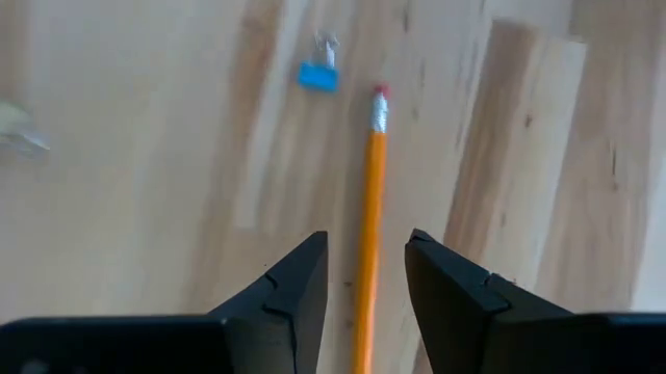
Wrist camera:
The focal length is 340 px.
If you slide a sheet of paper down over the printed photo from its top edge, which of the small blue clip seen at (316,76) or the pencil seen at (366,229) gets hidden first?
(A) the small blue clip (B) the pencil
(A) the small blue clip
If this image loads line by line from the bottom up, which of the small blue clip seen at (316,76) or the pencil seen at (366,229) appears on screen first?
(A) the pencil (B) the small blue clip
(A) the pencil
